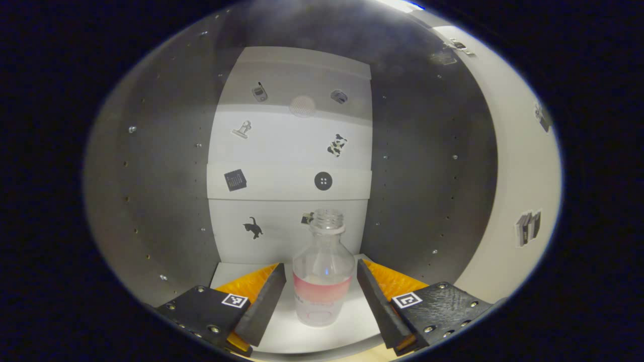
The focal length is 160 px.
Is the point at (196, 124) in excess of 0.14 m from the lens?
yep
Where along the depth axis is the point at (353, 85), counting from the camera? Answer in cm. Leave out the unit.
34.6
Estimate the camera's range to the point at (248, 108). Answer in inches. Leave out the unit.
11.0
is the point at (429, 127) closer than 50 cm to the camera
yep
